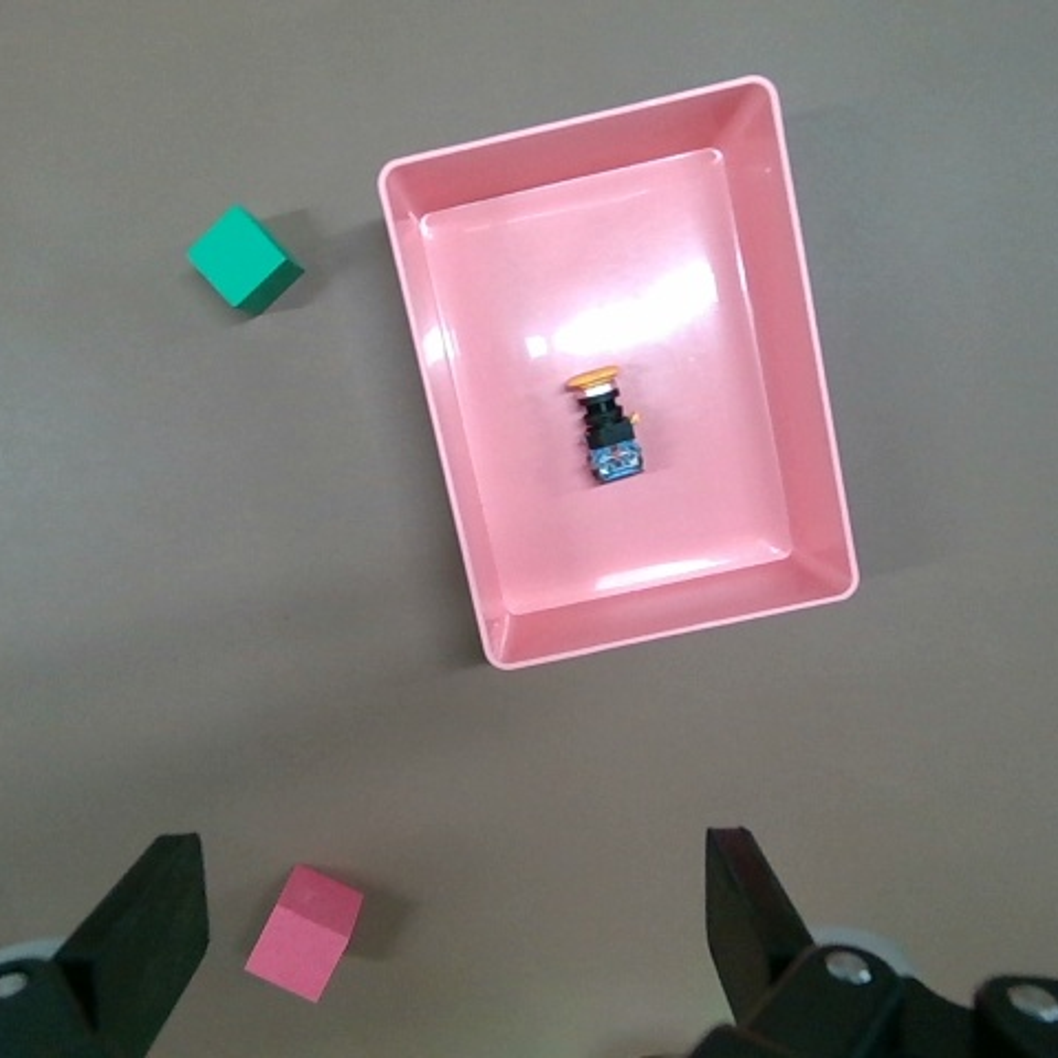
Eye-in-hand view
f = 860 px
Let me know whether the green cube at (x=239, y=254) exceeds 4.3 cm in width. Return a boolean.
True
